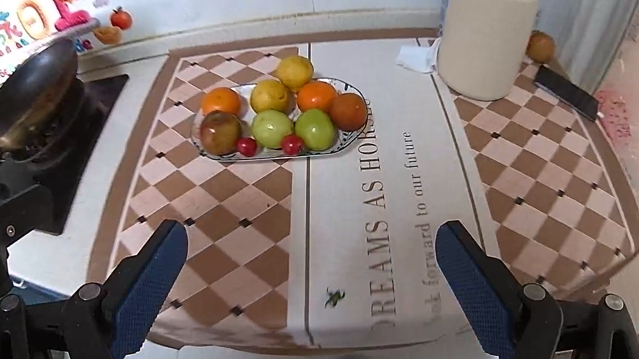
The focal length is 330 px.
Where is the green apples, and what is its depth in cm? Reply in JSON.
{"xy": [315, 129], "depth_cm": 44.3}
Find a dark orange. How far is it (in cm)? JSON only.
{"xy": [348, 111], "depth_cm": 44.7}
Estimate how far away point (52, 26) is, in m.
0.62
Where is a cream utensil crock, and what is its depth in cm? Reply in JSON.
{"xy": [486, 39], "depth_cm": 42.9}
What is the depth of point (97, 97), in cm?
63.6
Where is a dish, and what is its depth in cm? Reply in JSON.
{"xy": [208, 150], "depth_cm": 45.7}
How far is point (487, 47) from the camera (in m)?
0.44
